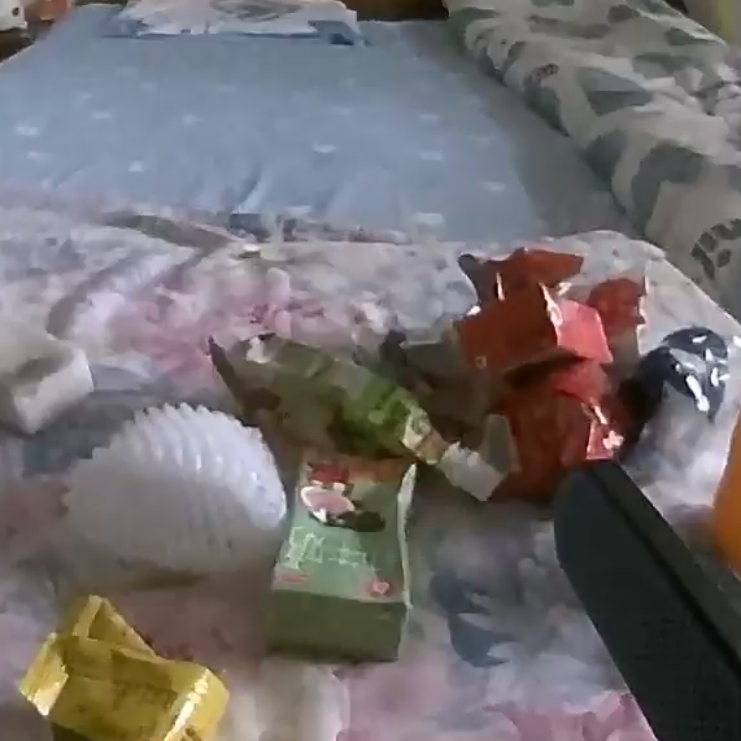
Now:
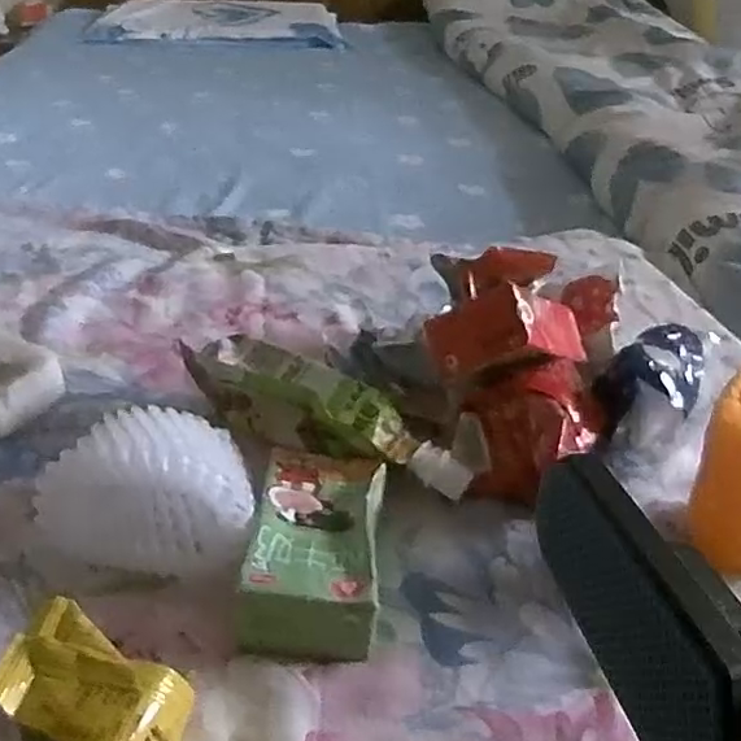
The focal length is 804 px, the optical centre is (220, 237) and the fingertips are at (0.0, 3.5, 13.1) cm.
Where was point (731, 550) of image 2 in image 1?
out of view
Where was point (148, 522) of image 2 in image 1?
[180, 519]
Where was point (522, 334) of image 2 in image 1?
[551, 335]
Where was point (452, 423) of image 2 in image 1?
[480, 424]
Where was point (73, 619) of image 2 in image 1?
[107, 618]
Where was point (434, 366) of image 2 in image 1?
[462, 367]
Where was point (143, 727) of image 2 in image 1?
[178, 726]
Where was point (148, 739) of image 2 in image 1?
[183, 738]
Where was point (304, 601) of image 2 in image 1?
[337, 600]
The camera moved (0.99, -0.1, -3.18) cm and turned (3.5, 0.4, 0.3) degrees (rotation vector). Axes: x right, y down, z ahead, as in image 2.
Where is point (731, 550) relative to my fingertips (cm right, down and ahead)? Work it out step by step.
In image 1: out of view, so can't triangulate
Depth: about 26.1 cm
Right of the camera: about 20.9 cm
Down from the camera: about 12.8 cm
Offset = (right, down, depth) - fingertips = (20.9, 12.8, 26.1) - (0.0, 3.5, 13.1) = (20.9, 9.3, 13.0) cm
Would the fingertips close on that exact spot? no
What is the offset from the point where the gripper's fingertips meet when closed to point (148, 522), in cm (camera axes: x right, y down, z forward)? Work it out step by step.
In image 1: (180, 519)
Lens distortion: too large to triangulate
Depth: about 28.1 cm
Right of the camera: about -2.6 cm
Down from the camera: about 10.5 cm
Offset = (right, down, depth) - fingertips = (-2.6, 10.5, 28.1) - (0.0, 3.5, 13.1) = (-2.6, 7.0, 15.0) cm
Would the fingertips close on that exact spot? no
